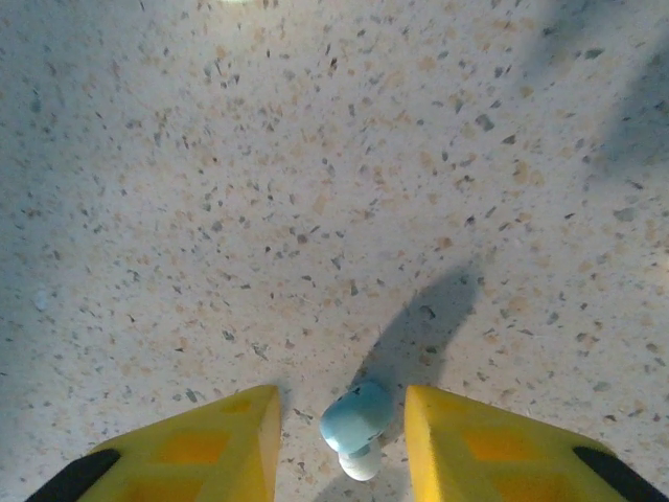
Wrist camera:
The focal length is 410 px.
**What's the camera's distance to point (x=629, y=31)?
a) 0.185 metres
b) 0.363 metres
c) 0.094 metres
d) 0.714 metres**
c) 0.094 metres

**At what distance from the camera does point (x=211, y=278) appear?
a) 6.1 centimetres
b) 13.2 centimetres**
b) 13.2 centimetres

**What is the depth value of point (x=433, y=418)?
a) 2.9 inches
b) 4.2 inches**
a) 2.9 inches

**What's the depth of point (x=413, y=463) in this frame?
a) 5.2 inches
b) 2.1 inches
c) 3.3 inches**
c) 3.3 inches

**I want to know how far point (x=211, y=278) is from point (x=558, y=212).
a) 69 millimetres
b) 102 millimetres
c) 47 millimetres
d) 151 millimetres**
b) 102 millimetres

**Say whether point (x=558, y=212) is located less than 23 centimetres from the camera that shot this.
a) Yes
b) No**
a) Yes

